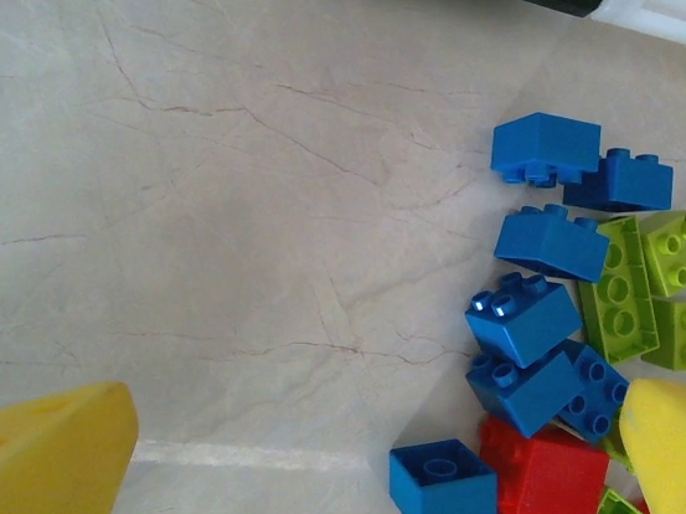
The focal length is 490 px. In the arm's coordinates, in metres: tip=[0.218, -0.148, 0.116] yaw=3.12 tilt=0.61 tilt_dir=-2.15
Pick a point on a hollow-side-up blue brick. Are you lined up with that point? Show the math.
Hollow-side-up blue brick: pixel (441, 481)
Where the gripper would land if it went straight down: (285, 328)
Error right in the picture ≈ 0.054 m
Error up in the picture ≈ -0.057 m
Picture right, in the arm's axes = (cos(yaw), sin(yaw)) = (cos(3.12), sin(3.12)) = (-1.000, 0.022)
Picture up, in the arm's axes = (-sin(yaw), cos(yaw)) = (-0.022, -1.000)
Move = error right × picture right + error up × picture up = 0.054 × (-1.000, 0.022) + (-0.057) × (-0.022, -1.000) = (-0.053, 0.058) m
Target = tip + move = (0.218, -0.148) + (-0.053, 0.058) = (0.165, -0.090) m
Distance to move = √((-0.053)² + 0.058²) = 0.079 m
Lined up (within 0.02 m)? 0.079 ≥ 0.02, so no
